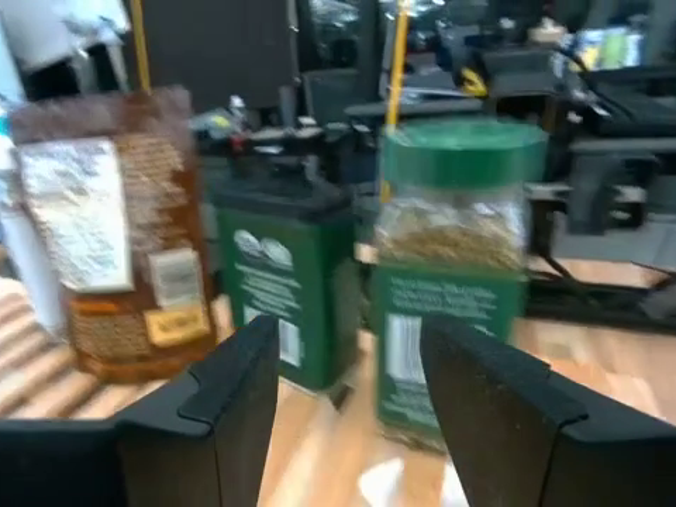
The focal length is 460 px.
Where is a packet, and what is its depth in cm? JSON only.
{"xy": [104, 145], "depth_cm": 18.2}
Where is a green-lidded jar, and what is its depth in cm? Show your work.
Pixel: (458, 162)
Edge pixels: (375, 270), (524, 292)
Size in the image = √((524 - 375)² + (292 - 270)²) = 151 px
Real size ≈ 4.3 cm
Depth = focal length × real size / size in the image = 460 × 4.3 / 151 = 13.1 cm
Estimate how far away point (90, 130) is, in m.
0.18
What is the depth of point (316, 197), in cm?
17.4
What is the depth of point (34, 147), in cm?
18.5
